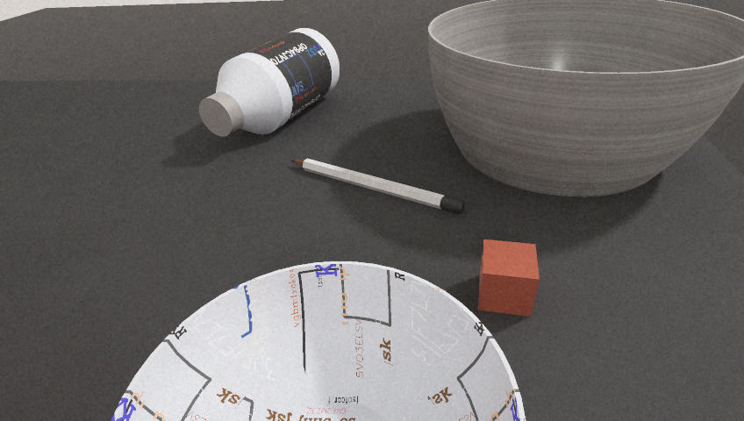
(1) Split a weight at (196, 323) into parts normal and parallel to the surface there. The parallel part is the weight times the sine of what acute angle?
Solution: ~82°.
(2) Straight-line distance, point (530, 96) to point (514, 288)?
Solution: ~9.9 centimetres.
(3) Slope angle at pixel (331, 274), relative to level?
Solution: ~81°.
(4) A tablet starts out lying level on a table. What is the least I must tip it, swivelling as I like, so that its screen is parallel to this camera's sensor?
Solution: ~54°.
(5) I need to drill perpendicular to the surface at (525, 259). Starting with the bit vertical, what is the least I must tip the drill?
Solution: ~0°.
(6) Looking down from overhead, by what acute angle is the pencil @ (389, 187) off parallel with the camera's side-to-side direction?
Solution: ~31°.
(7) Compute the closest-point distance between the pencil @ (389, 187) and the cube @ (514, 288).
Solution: ~4.9 centimetres.
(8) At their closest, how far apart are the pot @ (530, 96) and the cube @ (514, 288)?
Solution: ~6.5 centimetres.
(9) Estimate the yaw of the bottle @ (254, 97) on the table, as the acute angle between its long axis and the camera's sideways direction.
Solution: ~64°.
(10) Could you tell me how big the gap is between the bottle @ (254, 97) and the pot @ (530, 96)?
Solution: ~10.8 centimetres.
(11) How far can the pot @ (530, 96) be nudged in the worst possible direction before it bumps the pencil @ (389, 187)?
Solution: ~3.4 centimetres.
